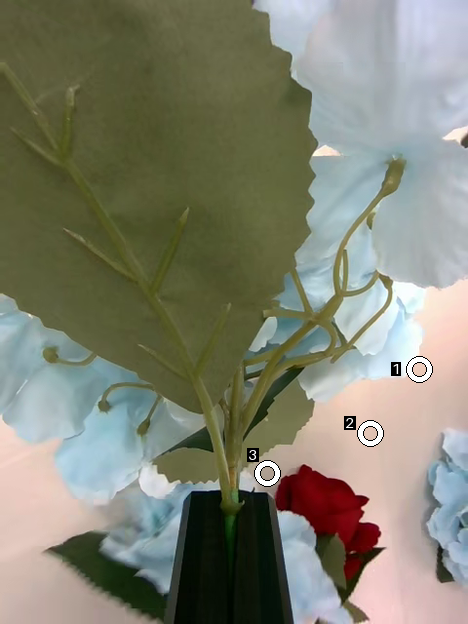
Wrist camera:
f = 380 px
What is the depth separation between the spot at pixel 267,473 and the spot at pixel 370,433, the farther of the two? That's about 0.054 m.
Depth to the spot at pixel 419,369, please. About 0.441 m.
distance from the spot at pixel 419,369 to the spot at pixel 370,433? I'd say 0.102 m.
